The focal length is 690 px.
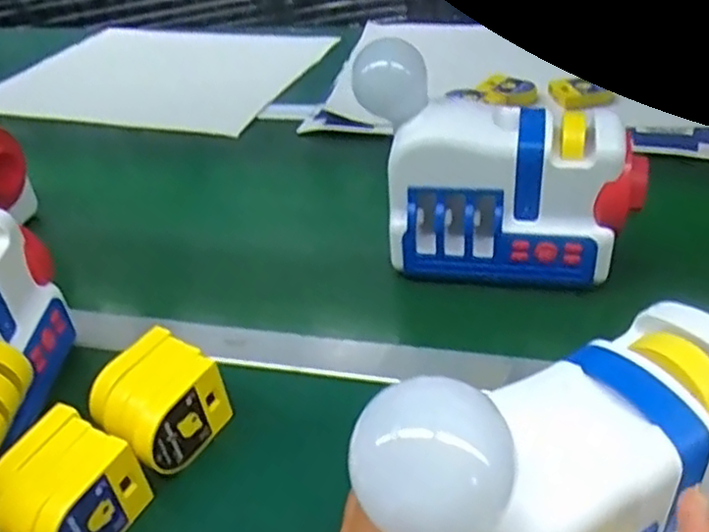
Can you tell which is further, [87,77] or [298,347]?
[87,77]

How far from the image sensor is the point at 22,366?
478 millimetres

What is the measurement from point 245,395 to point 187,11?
107.3 cm

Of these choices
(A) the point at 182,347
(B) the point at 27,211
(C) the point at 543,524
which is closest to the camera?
(C) the point at 543,524

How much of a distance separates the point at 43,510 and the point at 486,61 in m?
1.138

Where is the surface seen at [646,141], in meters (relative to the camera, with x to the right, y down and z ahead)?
(0.327, -0.139, 0.770)

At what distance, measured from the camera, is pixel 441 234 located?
578 mm

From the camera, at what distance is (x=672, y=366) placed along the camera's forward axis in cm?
32.7

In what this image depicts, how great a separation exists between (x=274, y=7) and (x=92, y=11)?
44.1 centimetres

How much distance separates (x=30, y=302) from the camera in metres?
0.527

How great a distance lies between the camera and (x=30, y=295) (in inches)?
20.81

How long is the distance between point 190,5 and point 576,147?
3.496 ft

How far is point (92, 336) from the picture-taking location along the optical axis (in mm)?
605

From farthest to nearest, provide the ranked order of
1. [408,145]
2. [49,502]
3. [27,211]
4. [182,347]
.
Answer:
[27,211]
[408,145]
[182,347]
[49,502]

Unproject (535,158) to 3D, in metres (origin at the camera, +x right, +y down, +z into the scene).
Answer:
(0.140, -0.083, 0.532)

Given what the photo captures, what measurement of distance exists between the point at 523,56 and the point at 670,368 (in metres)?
1.088

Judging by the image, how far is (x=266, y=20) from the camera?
1371 mm

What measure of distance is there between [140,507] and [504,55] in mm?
1106

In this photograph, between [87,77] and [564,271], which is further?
[87,77]

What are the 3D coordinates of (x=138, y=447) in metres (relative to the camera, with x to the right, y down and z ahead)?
(-0.137, 0.115, 0.437)

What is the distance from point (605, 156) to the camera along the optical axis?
51.5 cm

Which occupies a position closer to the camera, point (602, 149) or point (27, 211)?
point (602, 149)

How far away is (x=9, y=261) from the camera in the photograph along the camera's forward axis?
506 millimetres
